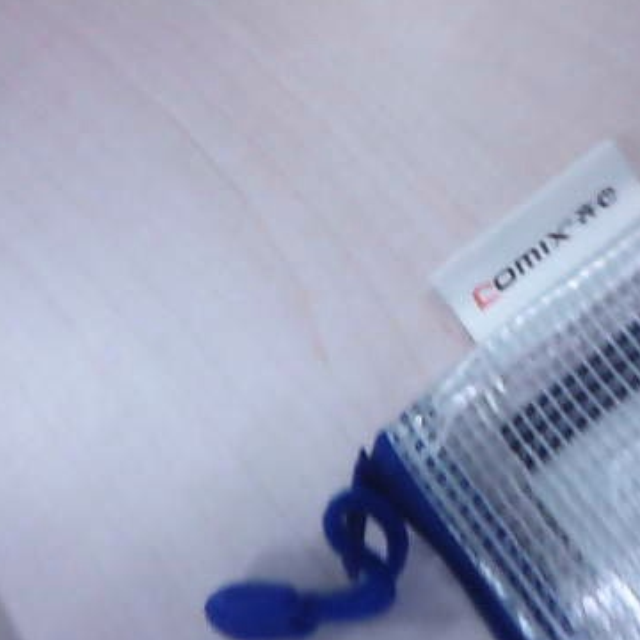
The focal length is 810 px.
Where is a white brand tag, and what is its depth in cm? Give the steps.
Pixel: (543, 244)
Endpoints: (452, 310), (632, 171)
Apparent span = √((632 − 452)² + (310 − 171)²) = 227 px
True span ≈ 4.3 cm
Depth = focal length × true span ÷ apparent span = 810 × 4.3 ÷ 227 = 15.3 cm
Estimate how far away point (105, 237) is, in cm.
20.4
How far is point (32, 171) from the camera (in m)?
0.22
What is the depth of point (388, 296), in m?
0.17
